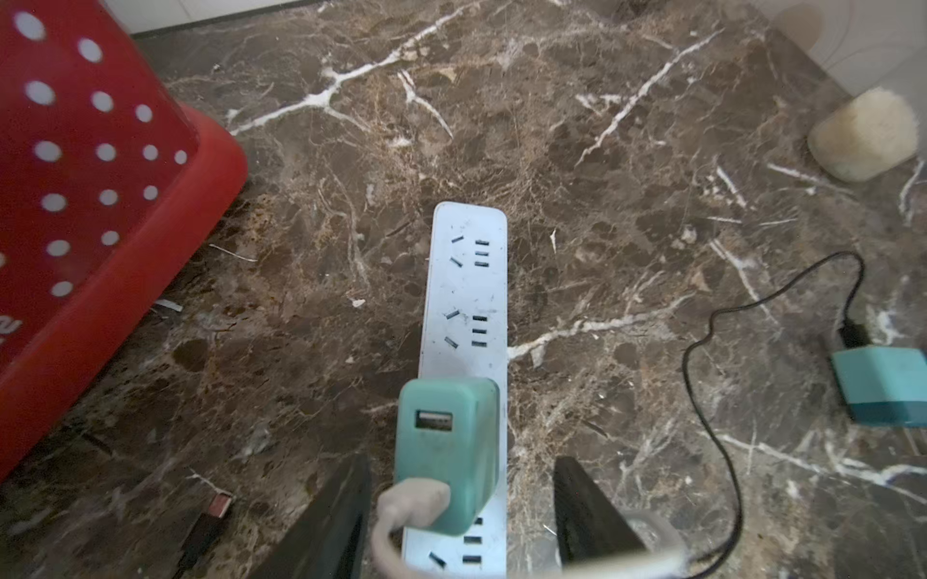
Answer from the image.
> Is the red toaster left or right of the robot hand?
left
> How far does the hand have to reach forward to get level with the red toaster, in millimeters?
65
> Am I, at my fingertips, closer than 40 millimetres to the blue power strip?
No
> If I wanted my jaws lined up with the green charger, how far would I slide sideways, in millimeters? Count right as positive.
-4
